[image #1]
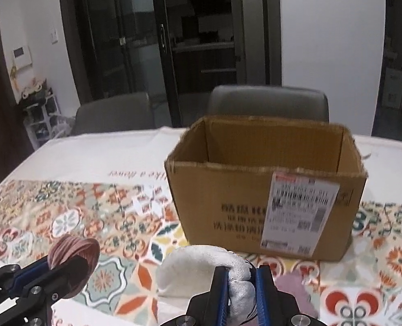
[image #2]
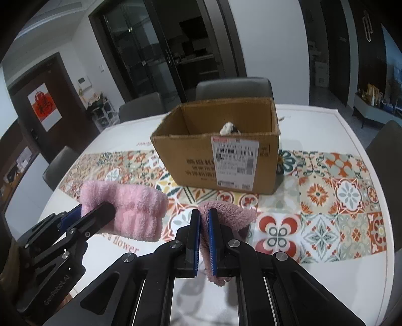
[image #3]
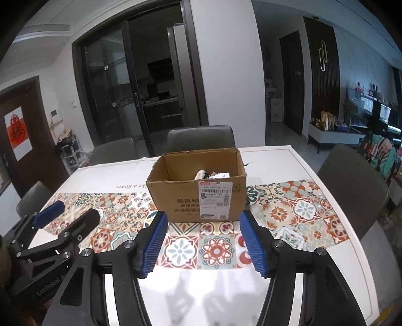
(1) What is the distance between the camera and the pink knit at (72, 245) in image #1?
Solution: About 15.1cm
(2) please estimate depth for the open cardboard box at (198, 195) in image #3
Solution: About 35.4cm
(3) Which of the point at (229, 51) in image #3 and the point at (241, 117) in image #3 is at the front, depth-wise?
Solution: The point at (229, 51) in image #3
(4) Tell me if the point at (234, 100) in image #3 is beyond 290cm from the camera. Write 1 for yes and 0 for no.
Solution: 0
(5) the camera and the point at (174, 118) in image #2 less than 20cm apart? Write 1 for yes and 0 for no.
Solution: 0
